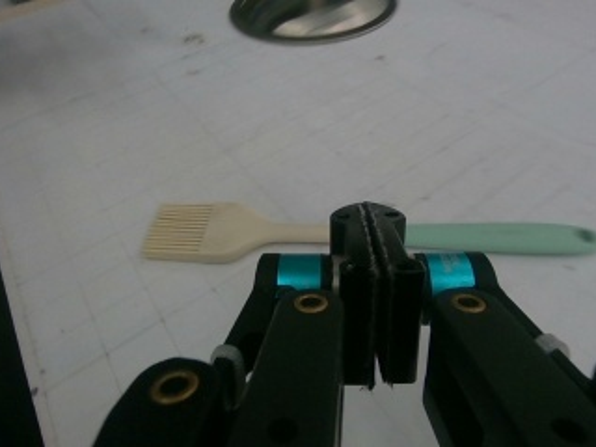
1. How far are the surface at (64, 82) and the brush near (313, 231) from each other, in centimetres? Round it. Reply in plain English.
A string stretched from the surface at (64, 82) to the brush near (313, 231) would measure 24 centimeters.
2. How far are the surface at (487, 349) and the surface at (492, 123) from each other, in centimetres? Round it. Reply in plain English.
A string stretched from the surface at (487, 349) to the surface at (492, 123) would measure 21 centimeters.
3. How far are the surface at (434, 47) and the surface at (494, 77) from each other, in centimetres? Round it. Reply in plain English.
A string stretched from the surface at (434, 47) to the surface at (494, 77) would measure 5 centimeters.
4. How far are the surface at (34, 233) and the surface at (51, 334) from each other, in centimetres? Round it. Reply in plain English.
A string stretched from the surface at (34, 233) to the surface at (51, 334) would measure 6 centimeters.
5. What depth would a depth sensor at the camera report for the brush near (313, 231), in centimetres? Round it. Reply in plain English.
The brush near (313, 231) is at a depth of 19 centimeters.
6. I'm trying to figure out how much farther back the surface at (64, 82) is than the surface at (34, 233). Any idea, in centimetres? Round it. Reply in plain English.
Seen from the camera, the surface at (64, 82) lies further off than the surface at (34, 233) by about 10 centimeters.
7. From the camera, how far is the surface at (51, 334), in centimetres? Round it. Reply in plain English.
Measured from the camera, the surface at (51, 334) is 17 centimeters away.
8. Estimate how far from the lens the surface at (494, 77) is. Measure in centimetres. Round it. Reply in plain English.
The distance between the lens and the surface at (494, 77) is 26 centimeters.
